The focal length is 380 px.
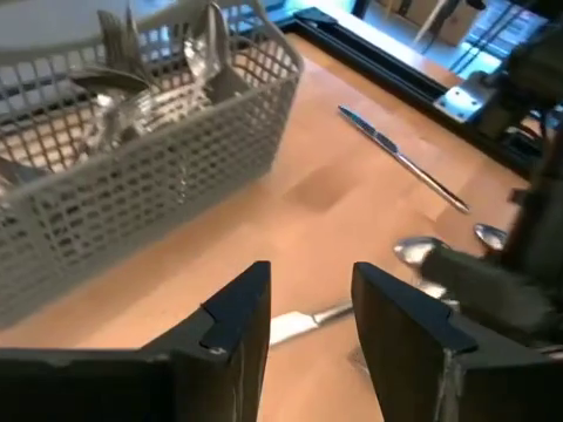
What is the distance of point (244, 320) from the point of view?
2.83 inches

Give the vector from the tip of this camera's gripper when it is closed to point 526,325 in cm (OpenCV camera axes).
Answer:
(11.0, 3.4, 7.3)

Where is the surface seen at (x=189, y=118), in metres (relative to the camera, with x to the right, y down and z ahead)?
(-0.068, -0.067, 0.276)

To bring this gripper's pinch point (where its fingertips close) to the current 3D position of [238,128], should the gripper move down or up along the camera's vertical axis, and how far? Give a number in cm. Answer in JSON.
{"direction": "up", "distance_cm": 9.2}

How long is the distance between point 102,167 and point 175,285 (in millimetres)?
129

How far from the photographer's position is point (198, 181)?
34.1 centimetres

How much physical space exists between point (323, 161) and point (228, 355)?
1.401 feet

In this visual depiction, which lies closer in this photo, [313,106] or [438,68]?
[313,106]

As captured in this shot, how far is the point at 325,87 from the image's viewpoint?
580mm

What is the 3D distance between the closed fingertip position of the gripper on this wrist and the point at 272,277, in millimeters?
250

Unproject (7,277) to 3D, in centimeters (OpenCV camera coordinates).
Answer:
(-18.3, 4.4, 24.4)

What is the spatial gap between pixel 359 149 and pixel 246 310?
45.5cm

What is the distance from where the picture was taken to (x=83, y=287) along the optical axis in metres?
0.309

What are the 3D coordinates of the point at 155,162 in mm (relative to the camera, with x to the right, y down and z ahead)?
(-94, -36, 278)

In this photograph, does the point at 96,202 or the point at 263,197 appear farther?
the point at 263,197

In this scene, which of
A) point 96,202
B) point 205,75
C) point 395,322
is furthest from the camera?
point 205,75

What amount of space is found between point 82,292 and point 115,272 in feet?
0.099

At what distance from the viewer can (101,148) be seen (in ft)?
0.825

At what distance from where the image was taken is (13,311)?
0.884 feet

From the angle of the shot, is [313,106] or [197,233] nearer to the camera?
[197,233]

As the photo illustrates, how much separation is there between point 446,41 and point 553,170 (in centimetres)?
303.5

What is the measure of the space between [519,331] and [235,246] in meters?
0.243

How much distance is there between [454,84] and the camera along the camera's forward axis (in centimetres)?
65.2

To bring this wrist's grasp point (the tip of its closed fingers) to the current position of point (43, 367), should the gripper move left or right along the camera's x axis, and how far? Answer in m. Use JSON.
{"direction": "left", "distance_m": 0.028}

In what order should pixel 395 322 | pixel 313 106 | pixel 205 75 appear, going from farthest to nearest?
1. pixel 313 106
2. pixel 205 75
3. pixel 395 322

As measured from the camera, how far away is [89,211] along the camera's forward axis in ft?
0.855

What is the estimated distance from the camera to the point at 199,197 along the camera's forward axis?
1.185 feet
